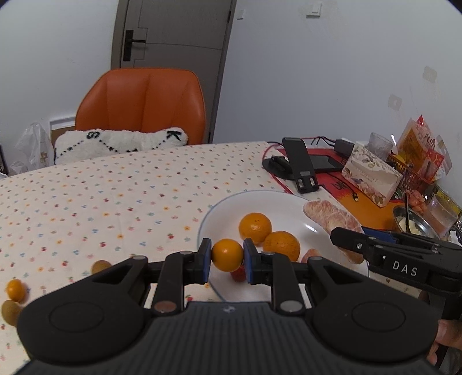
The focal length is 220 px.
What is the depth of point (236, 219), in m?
0.270
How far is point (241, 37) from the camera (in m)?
1.267
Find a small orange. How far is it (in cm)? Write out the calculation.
Location: (227, 254)
Opposite edges: (227, 238), (227, 272)
Span in pixels = 272 - 238 = 34 px
Real span: about 2.3 cm
Distance = focal length * real span / span in pixels = 220 * 2.3 / 34 = 14.9 cm
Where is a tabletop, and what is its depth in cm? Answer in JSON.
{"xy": [101, 196], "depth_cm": 29.2}
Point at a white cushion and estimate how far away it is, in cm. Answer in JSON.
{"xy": [118, 143], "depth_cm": 59.4}
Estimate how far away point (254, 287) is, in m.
0.212
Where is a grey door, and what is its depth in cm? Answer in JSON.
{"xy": [173, 58], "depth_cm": 131.7}
